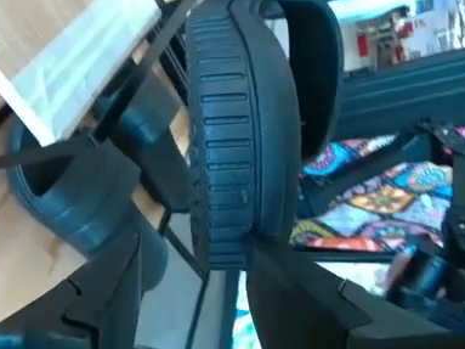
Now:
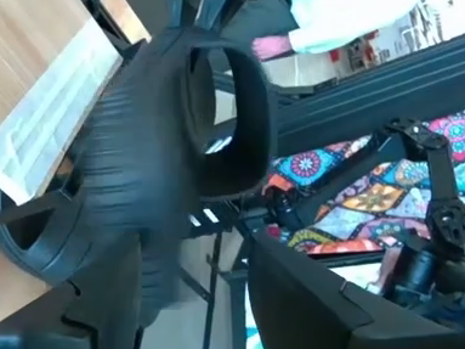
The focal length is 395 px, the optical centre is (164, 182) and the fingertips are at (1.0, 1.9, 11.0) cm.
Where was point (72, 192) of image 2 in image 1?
[99, 139]
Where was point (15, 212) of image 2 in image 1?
[32, 155]
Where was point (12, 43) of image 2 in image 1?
out of view
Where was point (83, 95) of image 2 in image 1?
[118, 43]
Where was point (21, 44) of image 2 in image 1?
out of view
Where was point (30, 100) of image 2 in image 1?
[66, 38]
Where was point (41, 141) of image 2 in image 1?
[73, 83]
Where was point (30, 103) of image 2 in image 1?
[66, 42]
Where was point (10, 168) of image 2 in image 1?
[38, 106]
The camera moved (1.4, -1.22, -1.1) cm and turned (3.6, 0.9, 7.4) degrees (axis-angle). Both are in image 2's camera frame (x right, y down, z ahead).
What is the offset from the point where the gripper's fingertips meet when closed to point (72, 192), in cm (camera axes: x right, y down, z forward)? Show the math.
In image 1: (99, 139)
Lens distortion: small
With the camera's turn undone = (99, 139) rotated by (-3.6, -0.9, -7.4) degrees = (90, 173)
Shift in y = 173 - 192 = -19 px
Pixels from centre = 173 - 182 = -9 px
Depth = (focal length × move down - pixels from centre × move ahead) / shift = (395 × (-1.22) - (-9) × (-1.1)) / (-19) = (-481.9 - 9.9) / (-19) = -491.8 / (-19) = 25.9 cm
Right of the camera = (x - centre x) × depth / focal length = (72 - 164) × 25.9 / 395 = -6.0 cm
Down from the camera = (y - centre y) × depth / focal length = (192 - 182) × 25.9 / 395 = 0.7 cm
Offset = (right, down, depth) - fingertips = (-6.0, 0.7, 25.9) - (1.0, 1.9, 11.0) = (-7.0, -1.2, 14.9) cm
Would the fingertips close on that exact spot? no
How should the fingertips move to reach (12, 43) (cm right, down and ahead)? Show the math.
In image 1: out of view, so can't triangulate
Depth by eye ≈ 28.5 cm
Right of the camera ≈ -11.1 cm
Down from the camera ≈ -10.1 cm
Offset = (right, down, depth) - fingertips = (-11.1, -10.1, 28.5) - (1.0, 1.9, 11.0) = (-12.1, -12.0, 17.5) cm
Would the fingertips close on that exact spot? no
